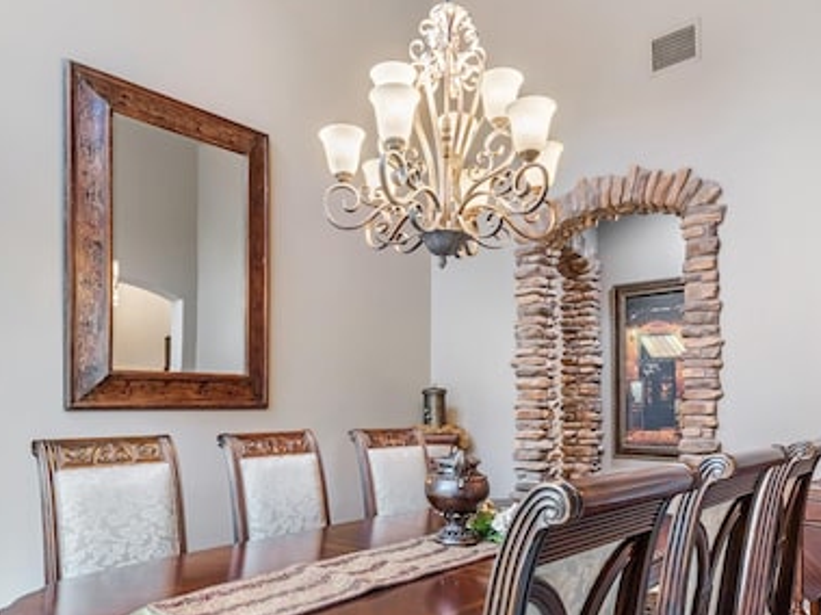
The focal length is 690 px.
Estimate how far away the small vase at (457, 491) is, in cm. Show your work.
Edge pixels: (457, 448), (457, 545)
Actual span ~ 30.1 cm
Span in the image = 545 - 448 = 97 px
Distance = focal length * actual span / span in the image = 690 * 30.1 / 97 = 214.1 cm
